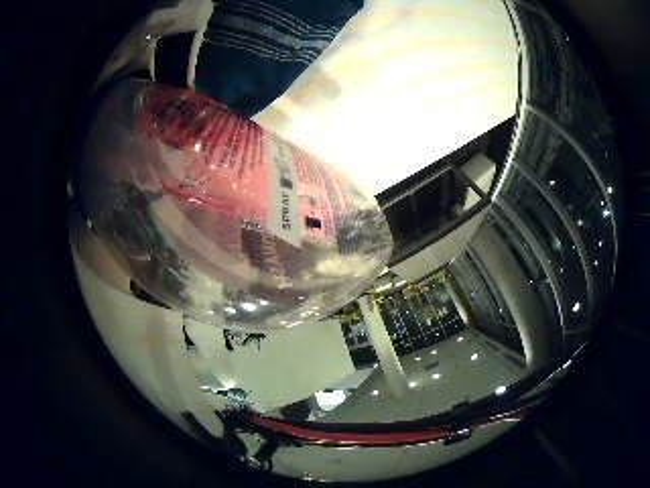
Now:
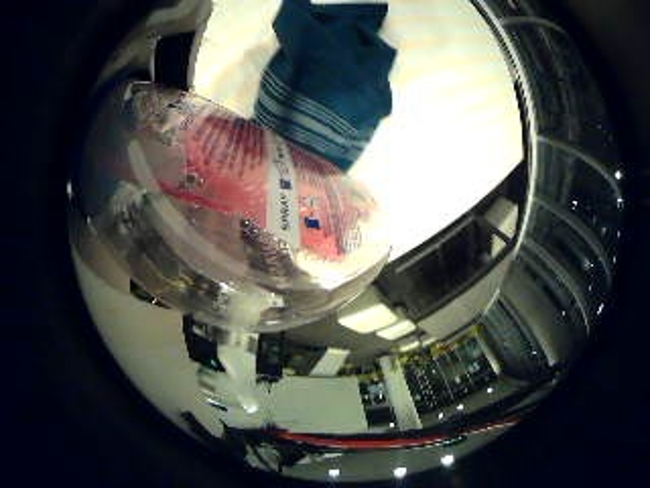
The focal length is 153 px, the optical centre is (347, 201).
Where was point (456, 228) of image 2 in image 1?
[431, 177]
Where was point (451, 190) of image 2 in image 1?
[436, 125]
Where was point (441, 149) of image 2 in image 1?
[428, 73]
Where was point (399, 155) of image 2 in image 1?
[372, 69]
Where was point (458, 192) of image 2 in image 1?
[443, 129]
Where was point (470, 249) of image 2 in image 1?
[444, 198]
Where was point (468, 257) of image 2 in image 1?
[441, 206]
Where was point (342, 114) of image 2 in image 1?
[291, 12]
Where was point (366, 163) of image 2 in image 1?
[327, 76]
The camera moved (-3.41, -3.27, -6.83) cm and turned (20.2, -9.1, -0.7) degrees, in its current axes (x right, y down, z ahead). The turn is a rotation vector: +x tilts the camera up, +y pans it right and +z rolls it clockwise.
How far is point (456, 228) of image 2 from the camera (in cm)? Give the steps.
Match in image 1: (431, 177)
Lens distortion: too large to triangulate
Estimated depth ≈ 122.7 cm
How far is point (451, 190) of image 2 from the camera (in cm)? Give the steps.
Match in image 1: (436, 125)
Lens distortion: too large to triangulate
Estimated depth ≈ 38.2 cm
